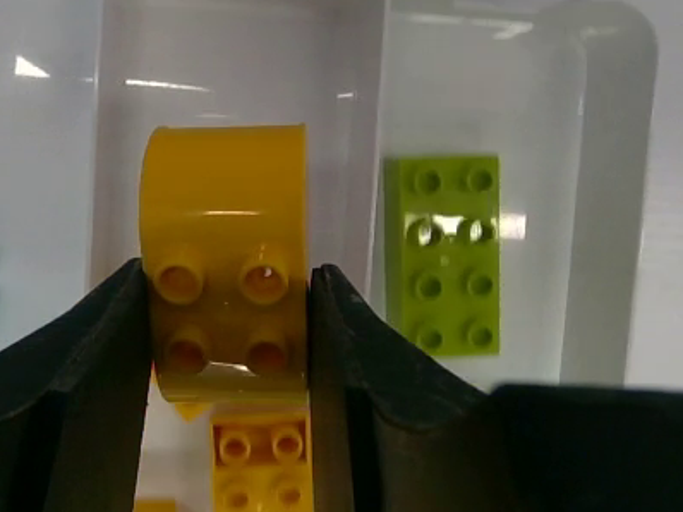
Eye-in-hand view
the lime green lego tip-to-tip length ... 6.0 cm
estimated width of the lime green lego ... 3.4 cm
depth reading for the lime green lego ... 20.2 cm
